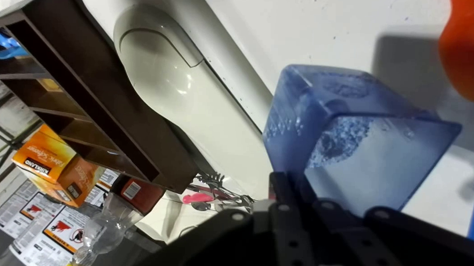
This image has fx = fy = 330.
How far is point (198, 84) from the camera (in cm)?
32.8
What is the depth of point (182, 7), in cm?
26.8
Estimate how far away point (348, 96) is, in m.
0.142
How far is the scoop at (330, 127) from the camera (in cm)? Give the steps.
Actual span ≈ 8.3 cm
Edges: (273, 96), (424, 180)
Span in pixels = sqrt((424 - 273)^2 + (180 - 96)^2) = 173 px
Distance from the camera = focal length * actual span / span in pixels = 330 * 8.3 / 173 = 15.8 cm
